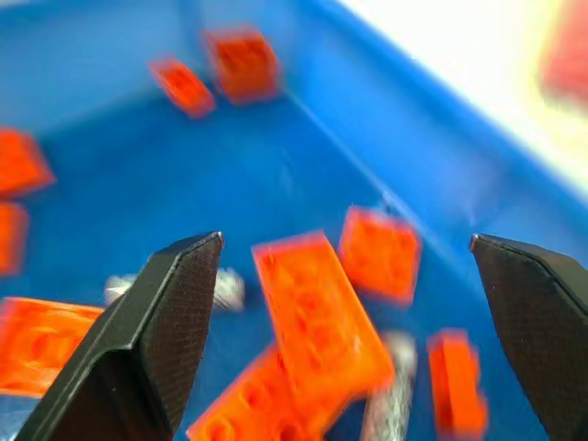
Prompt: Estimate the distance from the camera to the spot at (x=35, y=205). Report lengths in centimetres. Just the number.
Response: 16.9

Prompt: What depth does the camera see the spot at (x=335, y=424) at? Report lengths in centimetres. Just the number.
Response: 12.7

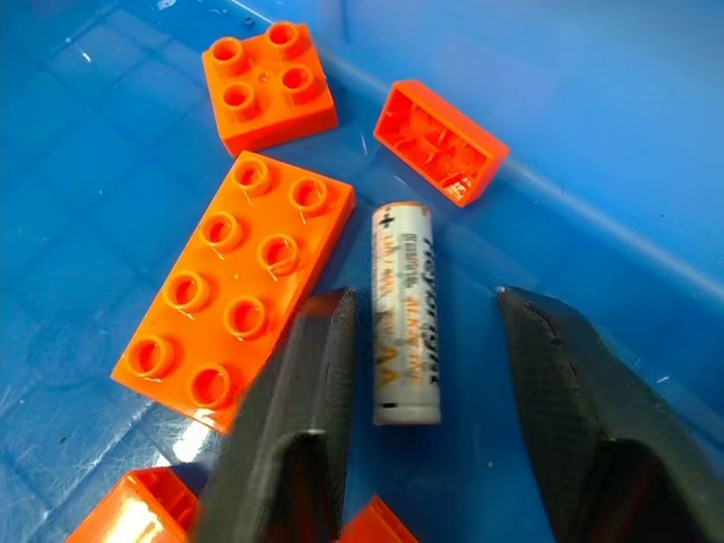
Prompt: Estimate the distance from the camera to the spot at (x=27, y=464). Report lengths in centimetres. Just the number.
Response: 10.0

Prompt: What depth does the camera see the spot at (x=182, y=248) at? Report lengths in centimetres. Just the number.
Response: 11.7

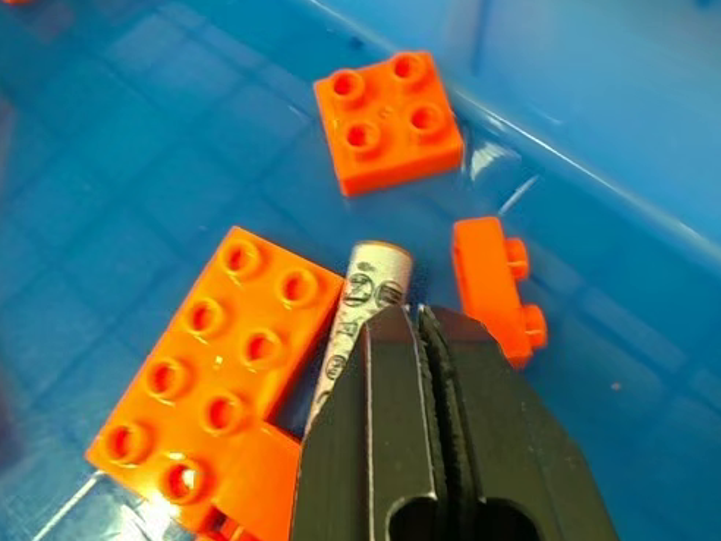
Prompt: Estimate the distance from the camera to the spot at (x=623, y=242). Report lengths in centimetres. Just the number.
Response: 13.5

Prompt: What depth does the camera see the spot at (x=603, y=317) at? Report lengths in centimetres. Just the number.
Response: 12.9

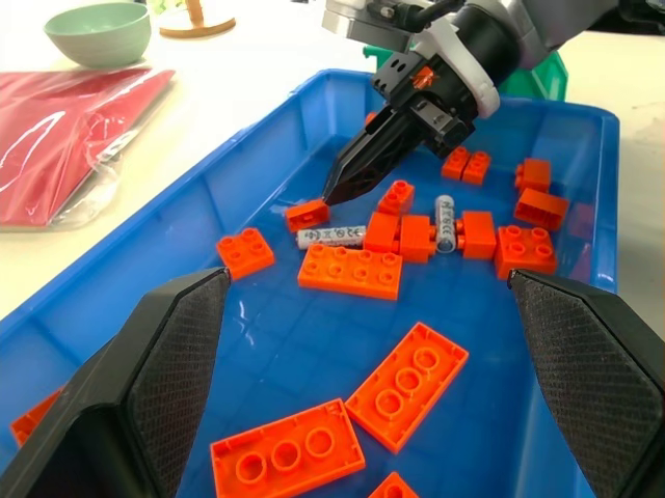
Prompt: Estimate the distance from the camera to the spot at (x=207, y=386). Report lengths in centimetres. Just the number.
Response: 8.7

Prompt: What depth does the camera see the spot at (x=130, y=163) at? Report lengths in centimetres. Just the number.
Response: 37.3

